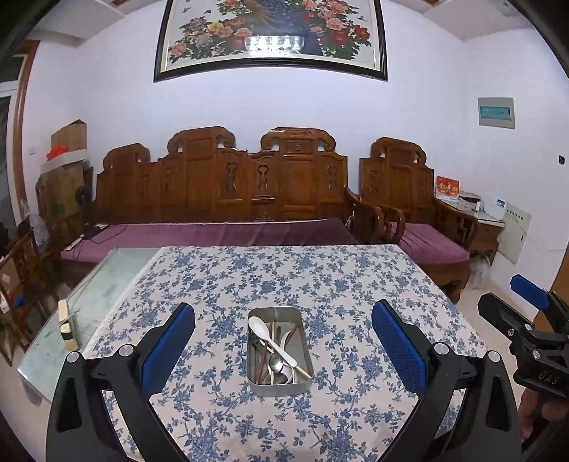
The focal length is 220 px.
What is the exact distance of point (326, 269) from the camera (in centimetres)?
75.5

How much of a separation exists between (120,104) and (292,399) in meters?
2.200

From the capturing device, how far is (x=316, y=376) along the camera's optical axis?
373 millimetres

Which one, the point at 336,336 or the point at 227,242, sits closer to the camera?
the point at 336,336

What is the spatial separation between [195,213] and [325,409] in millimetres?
1463

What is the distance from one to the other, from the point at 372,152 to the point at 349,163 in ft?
0.679

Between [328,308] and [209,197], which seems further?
[209,197]

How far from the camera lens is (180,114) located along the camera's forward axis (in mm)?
1354

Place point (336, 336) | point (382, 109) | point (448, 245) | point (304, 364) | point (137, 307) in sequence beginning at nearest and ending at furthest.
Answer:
point (304, 364) < point (336, 336) < point (137, 307) < point (448, 245) < point (382, 109)

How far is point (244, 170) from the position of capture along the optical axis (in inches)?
58.11

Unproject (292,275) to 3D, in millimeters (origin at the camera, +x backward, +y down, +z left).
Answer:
(-720, 146, -26)

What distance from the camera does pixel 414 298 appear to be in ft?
1.935

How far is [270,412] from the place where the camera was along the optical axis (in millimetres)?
296

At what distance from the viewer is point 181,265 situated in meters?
0.746

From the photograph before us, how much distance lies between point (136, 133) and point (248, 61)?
104.2cm

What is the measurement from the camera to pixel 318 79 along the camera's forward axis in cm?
131.2

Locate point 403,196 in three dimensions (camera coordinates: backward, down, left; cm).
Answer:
(-154.3, -28.1, -93.6)

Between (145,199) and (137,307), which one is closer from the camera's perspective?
(137,307)

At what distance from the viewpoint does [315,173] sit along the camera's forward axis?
4.927 ft

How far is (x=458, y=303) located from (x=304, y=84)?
77.32 inches

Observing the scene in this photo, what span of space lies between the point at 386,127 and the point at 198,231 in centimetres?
156.5

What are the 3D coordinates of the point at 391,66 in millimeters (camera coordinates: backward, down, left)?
(-1247, -1341, -859)

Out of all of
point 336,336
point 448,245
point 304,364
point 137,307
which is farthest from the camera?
point 448,245
